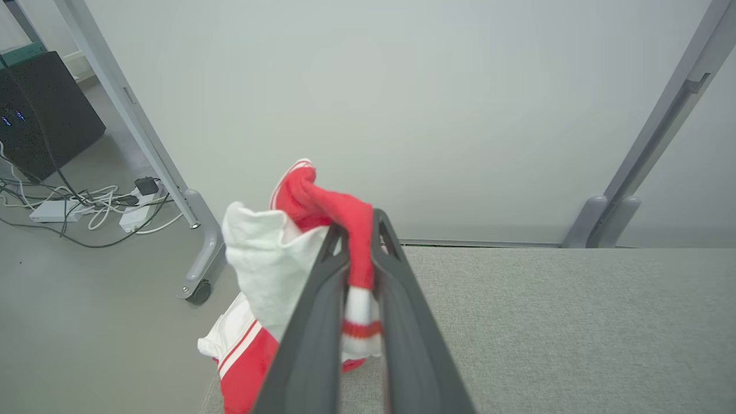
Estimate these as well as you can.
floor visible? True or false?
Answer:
True
